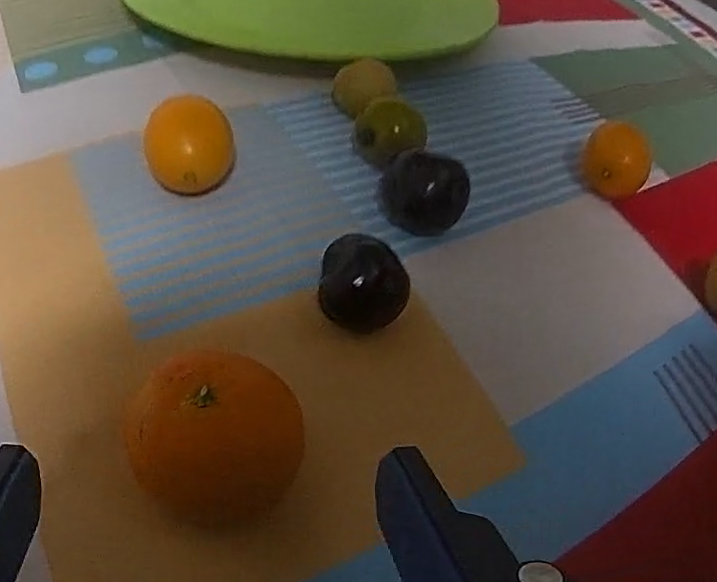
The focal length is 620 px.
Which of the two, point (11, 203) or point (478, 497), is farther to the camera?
point (11, 203)

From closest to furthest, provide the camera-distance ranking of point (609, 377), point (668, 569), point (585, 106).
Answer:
point (668, 569)
point (609, 377)
point (585, 106)

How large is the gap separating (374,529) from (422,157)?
0.396 ft

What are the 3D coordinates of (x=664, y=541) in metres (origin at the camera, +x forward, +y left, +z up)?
(0.156, -0.095, -0.071)

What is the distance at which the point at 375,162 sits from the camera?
232 mm

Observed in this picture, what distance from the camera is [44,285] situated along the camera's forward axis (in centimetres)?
17.6

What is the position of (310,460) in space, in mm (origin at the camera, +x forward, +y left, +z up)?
(156, 11, -44)

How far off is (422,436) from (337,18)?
0.792 feet

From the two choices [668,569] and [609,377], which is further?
[609,377]

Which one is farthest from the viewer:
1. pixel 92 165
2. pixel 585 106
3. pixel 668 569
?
pixel 585 106

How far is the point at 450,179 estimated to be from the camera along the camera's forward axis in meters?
0.205

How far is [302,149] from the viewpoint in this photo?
0.783 feet

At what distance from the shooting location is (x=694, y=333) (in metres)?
0.212

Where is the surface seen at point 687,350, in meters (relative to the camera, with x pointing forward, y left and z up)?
(0.205, -0.124, -0.021)

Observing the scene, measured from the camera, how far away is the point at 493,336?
0.634 feet

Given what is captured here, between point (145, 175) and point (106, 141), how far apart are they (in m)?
0.030

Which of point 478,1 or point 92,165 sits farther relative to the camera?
point 478,1

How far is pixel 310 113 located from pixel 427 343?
12.2cm

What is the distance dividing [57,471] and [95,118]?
15.9cm

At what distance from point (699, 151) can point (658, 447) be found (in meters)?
0.202

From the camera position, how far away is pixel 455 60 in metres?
0.312

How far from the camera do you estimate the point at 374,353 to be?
18.1 centimetres

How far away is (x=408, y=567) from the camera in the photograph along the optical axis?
97 mm
